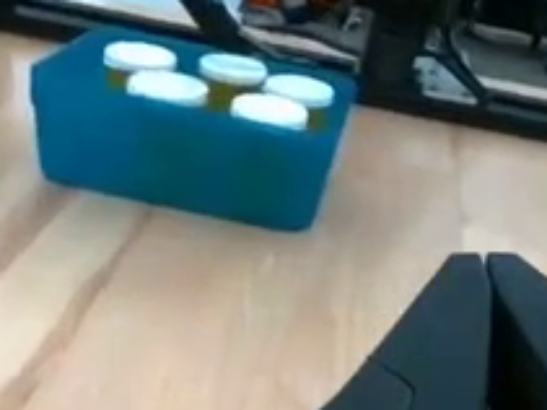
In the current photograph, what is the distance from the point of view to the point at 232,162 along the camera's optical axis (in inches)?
19.30

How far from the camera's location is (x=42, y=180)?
0.525 metres

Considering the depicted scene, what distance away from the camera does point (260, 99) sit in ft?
1.662

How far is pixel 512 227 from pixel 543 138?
20.2 cm

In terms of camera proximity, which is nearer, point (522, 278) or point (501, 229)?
point (522, 278)

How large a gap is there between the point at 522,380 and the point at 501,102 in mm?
718

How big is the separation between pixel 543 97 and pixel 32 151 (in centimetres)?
48.6

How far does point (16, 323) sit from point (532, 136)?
494mm

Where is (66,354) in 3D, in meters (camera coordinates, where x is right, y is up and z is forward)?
(-0.086, -0.063, 0.381)

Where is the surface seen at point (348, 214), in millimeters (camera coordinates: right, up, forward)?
(50, -6, 543)

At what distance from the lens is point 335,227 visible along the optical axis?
0.525 metres

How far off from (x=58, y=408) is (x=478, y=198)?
346 millimetres

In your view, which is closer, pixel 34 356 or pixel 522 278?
pixel 522 278

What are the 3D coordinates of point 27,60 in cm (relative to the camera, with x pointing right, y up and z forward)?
(-19.6, 11.8, 71.3)

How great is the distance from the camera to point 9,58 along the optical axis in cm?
71.3

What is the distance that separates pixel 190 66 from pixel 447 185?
0.203m

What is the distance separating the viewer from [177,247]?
0.476 m

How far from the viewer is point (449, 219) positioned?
21.91 inches

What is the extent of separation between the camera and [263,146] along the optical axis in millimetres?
481

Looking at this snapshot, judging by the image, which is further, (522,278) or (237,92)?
(237,92)

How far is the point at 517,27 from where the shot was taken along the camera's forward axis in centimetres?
395.2

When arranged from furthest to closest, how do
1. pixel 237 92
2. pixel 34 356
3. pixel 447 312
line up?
pixel 237 92
pixel 34 356
pixel 447 312

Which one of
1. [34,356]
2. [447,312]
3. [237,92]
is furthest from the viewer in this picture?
[237,92]
